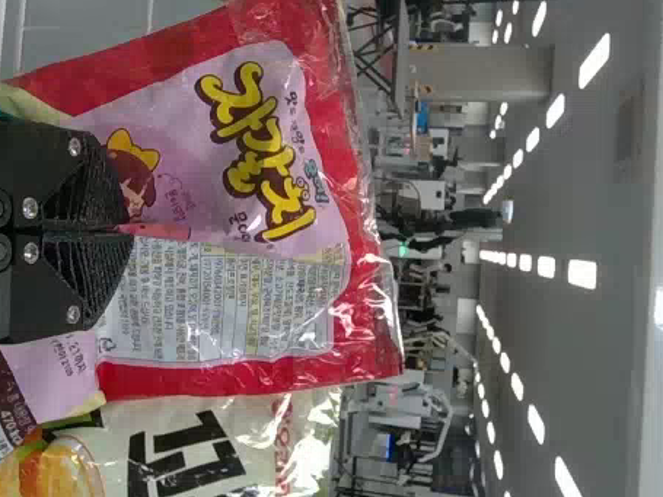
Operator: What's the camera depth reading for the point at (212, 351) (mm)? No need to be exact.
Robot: About 210mm.
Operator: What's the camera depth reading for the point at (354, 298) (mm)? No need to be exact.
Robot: About 223mm.
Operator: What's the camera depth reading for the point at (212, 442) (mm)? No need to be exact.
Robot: About 259mm.
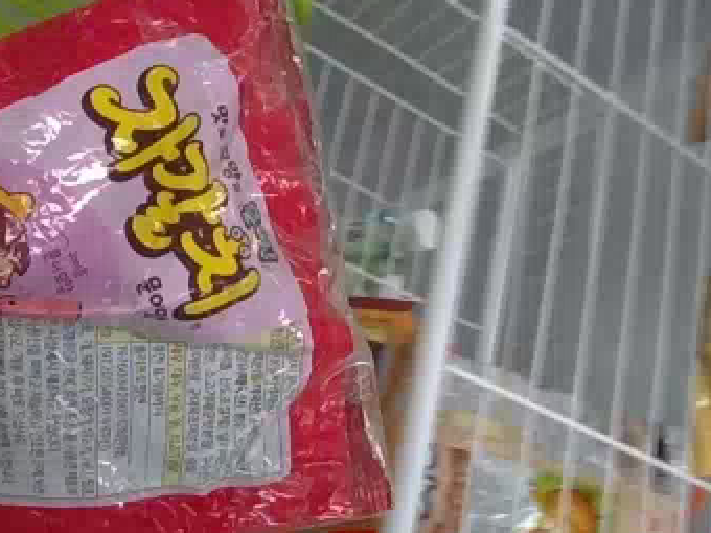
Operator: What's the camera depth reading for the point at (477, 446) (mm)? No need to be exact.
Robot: About 496mm.
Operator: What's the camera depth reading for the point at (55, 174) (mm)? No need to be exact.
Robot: About 198mm.
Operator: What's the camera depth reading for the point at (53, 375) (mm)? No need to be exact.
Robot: About 192mm.
